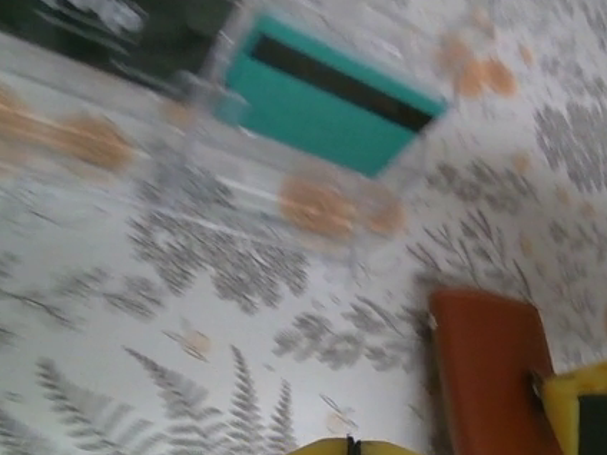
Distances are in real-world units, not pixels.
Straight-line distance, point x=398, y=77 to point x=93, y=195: one hundred thirty millimetres.
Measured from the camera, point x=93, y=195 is two hundred twenty-eight millimetres away.
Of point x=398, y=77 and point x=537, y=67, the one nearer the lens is point x=398, y=77.
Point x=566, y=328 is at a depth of three hundred fifty-four millimetres.
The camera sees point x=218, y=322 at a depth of two hundred thirty-six millimetres.
